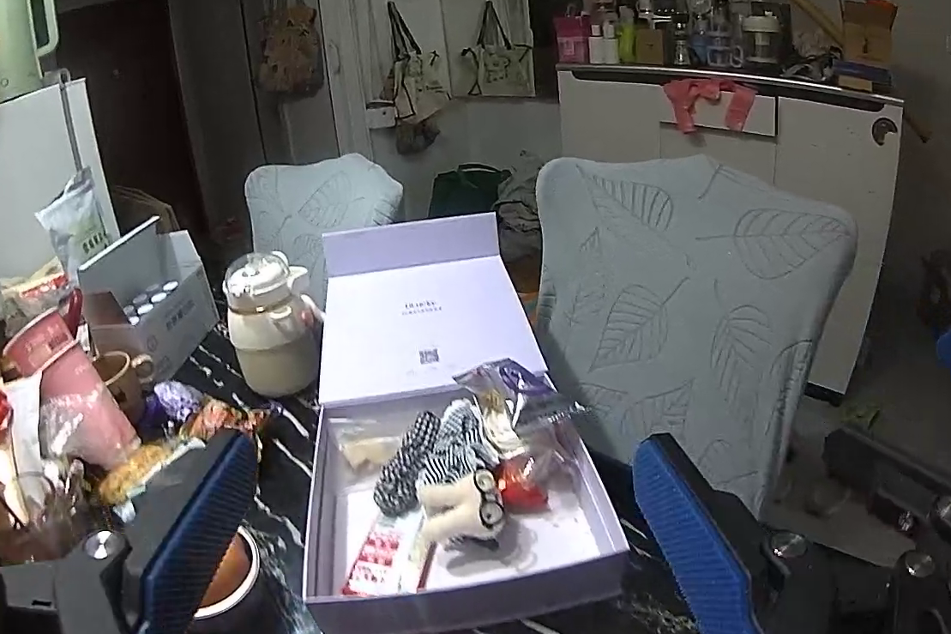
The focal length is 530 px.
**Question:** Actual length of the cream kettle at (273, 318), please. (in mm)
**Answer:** 165 millimeters.

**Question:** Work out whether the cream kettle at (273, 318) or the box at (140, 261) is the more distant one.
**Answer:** The box.

